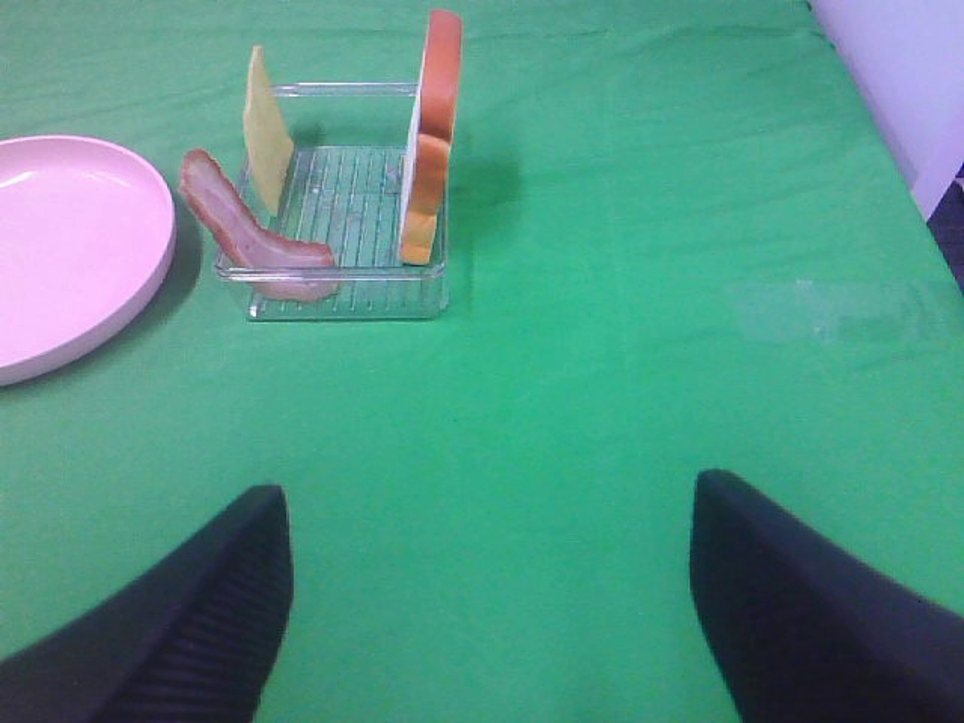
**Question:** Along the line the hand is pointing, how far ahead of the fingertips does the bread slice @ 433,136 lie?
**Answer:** 33.3 centimetres.

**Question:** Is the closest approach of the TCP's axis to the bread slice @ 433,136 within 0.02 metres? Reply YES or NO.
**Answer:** NO.

